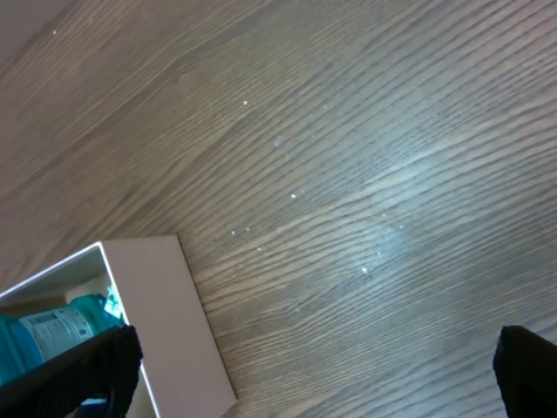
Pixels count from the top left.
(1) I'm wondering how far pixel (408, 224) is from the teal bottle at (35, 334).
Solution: 36.3 centimeters
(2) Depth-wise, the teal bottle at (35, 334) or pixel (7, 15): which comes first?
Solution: the teal bottle at (35, 334)
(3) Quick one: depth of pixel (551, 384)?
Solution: 6.8 centimeters
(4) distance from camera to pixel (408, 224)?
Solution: 32.8 centimeters
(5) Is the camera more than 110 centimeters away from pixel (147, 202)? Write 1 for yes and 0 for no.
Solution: 0
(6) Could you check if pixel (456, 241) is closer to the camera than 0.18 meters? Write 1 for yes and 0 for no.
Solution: 0
